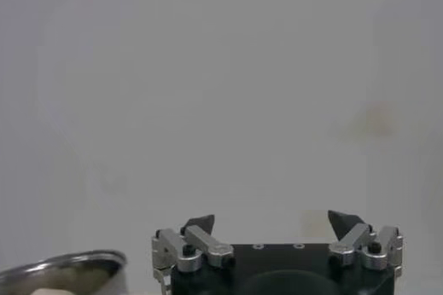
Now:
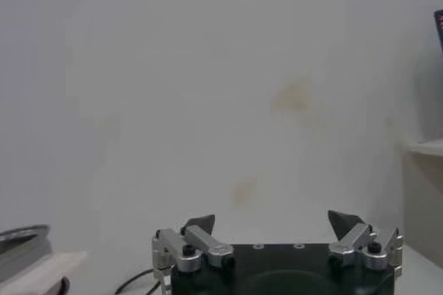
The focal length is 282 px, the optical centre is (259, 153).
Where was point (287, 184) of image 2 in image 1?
[363, 216]
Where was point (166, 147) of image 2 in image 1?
[235, 168]
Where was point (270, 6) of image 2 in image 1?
[353, 19]
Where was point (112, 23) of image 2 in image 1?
[189, 43]
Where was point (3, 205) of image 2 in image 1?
[87, 215]
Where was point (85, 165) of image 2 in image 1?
[158, 183]
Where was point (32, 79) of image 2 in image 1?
[116, 99]
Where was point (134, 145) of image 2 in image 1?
[204, 165]
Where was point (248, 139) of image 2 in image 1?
[322, 164]
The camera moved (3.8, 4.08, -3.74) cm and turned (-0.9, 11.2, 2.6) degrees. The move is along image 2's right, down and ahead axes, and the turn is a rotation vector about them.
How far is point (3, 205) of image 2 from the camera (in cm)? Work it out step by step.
In image 1: (87, 215)
Lens distortion: small
Without the rotation = (87, 215) rotated by (0.9, -11.2, -2.6) degrees = (4, 230)
Disparity in y = 230 - 205 = 25 px
Pixels from centre = 230 - 153 = 77 px
Depth = (focal length * move down - pixels from centre * move ahead) / disparity = (282 * 4.08 - 77 * (-3.74)) / 25 = (1150.56 - (-287.98)) / 25 = 1438.54 / 25 = 57.5 cm
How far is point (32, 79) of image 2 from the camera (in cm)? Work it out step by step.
In image 1: (116, 99)
Lens distortion: small
Without the rotation = (116, 99) rotated by (0.9, -11.2, -2.6) degrees = (34, 96)
Disparity in y = 96 - 79 = 17 px
Pixels from centre = 96 - 153 = -57 px
Depth = (focal length * move down - pixels from centre * move ahead) / disparity = (282 * 4.08 - (-57) * (-3.74)) / 17 = (1150.56 - 213.18) / 17 = 937.38 / 17 = 55.1 cm
